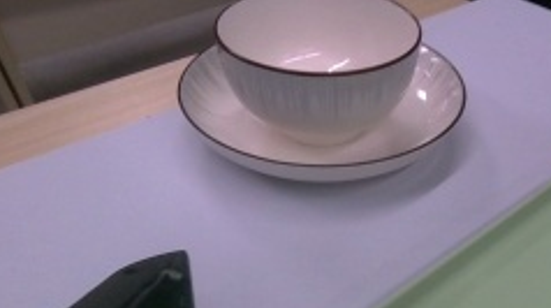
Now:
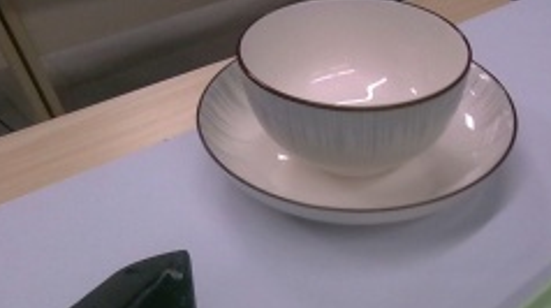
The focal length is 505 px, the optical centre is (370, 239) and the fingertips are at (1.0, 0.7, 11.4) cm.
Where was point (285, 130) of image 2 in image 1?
[257, 98]
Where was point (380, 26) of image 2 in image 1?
[341, 12]
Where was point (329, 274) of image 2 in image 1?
[301, 223]
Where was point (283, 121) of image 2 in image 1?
[256, 90]
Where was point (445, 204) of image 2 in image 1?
[400, 160]
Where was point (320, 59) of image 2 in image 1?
[289, 41]
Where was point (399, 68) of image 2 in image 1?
[358, 49]
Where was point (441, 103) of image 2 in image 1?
[394, 73]
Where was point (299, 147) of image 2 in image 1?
[271, 113]
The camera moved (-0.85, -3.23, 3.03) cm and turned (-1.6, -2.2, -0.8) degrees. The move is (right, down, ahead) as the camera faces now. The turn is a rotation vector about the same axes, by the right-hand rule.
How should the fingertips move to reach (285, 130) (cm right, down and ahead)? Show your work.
In image 1: (257, 98)
Lens distortion: small
Without the rotation = (257, 98) rotated by (1.6, 2.2, 0.8) degrees = (278, 82)
Disparity in y = 82 − 130 = -48 px
Pixels from centre = 82 − 239 = -157 px
Depth = (focal length × move down − pixels from centre × move ahead) ÷ disparity = (505 × (-3.23) − (-157) × 3.03) ÷ (-48) = (-1631.15 − (-475.71)) ÷ (-48) = -1155.44 ÷ (-48) = 24.1 cm
Right of the camera = (x − centre x) × depth ÷ focal length = (285 − 370) × 24.1 ÷ 505 = -4.1 cm
Down from the camera = (y − centre y) × depth ÷ focal length = (130 − 239) × 24.1 ÷ 505 = -5.2 cm
From the fingertips = (right, down, depth) − fingertips = (-4.1, -5.2, 24.1) − (1.0, 0.7, 11.4) = (-5.1, -5.9, 12.7) cm
If I closed now, would that point be between the fingertips? no
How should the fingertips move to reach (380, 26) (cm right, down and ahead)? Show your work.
In image 1: (341, 12)
Lens distortion: small
Without the rotation = (341, 12) rotated by (1.6, 2.2, 0.8) degrees = (363, -5)
Disparity in y = -5 − 26 = -31 px
Pixels from centre = -5 − 239 = -244 px
Depth = (focal length × move down − pixels from centre × move ahead) ÷ disparity = (505 × (-3.23) − (-244) × 3.03) ÷ (-31) = (-1631.15 − (-739.32)) ÷ (-31) = -891.83 ÷ (-31) = 28.8 cm
Right of the camera = (x − centre x) × depth ÷ focal length = (380 − 370) × 28.8 ÷ 505 = 0.6 cm
Down from the camera = (y − centre y) × depth ÷ focal length = (26 − 239) × 28.8 ÷ 505 = -12.1 cm
From the fingertips = (right, down, depth) − fingertips = (0.6, -12.1, 28.8) − (1.0, 0.7, 11.4) = (-0.4, -12.8, 17.4) cm
If I closed now, would that point be between the fingertips? no
